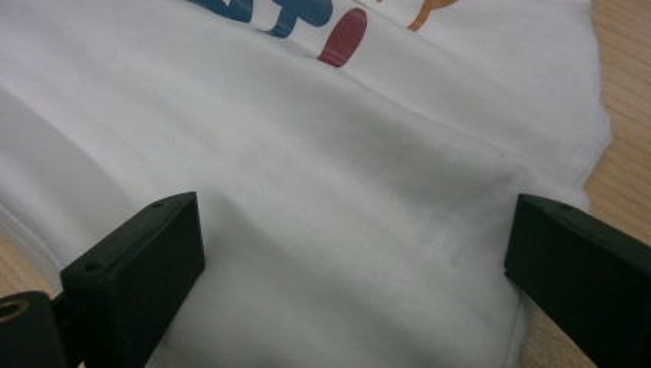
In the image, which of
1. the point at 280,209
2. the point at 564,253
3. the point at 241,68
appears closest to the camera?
the point at 564,253

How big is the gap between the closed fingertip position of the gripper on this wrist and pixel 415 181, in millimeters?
26

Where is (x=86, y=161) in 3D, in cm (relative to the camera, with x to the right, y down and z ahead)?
(-7.4, -0.7, 10.3)

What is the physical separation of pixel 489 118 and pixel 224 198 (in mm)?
93

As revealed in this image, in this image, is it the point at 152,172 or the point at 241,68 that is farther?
the point at 241,68

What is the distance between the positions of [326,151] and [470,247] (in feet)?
0.16

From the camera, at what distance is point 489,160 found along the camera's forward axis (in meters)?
0.09

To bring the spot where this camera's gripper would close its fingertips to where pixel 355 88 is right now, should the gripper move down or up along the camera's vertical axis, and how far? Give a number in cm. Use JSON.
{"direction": "up", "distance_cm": 3.7}

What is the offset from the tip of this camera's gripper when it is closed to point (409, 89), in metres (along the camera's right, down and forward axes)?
(0.021, -0.040, 0.007)

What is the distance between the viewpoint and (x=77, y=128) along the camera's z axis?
111 mm

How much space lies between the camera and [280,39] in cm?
12.8

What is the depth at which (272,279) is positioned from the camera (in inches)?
3.48

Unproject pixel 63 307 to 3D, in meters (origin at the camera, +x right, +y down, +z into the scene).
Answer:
(-0.044, 0.021, 0.056)

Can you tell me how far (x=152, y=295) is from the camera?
0.07 meters

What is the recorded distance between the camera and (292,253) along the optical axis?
88 millimetres

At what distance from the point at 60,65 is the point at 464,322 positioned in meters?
0.17

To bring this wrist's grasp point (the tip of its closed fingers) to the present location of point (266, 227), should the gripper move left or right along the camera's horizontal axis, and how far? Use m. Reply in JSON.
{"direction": "left", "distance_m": 0.025}

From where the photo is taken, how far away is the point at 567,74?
12.3cm

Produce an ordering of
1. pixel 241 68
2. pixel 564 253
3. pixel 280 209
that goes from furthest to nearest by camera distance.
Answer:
pixel 241 68 > pixel 280 209 > pixel 564 253

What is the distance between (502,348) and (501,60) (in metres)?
0.10

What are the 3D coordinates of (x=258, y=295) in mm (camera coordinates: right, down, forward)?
(-17, 29, 87)

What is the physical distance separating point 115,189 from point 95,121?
4.1cm

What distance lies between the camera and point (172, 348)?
0.271ft

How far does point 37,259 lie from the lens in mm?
93

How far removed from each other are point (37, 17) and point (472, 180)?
17.6 centimetres

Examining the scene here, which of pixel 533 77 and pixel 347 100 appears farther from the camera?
pixel 533 77

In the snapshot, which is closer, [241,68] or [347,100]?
[347,100]
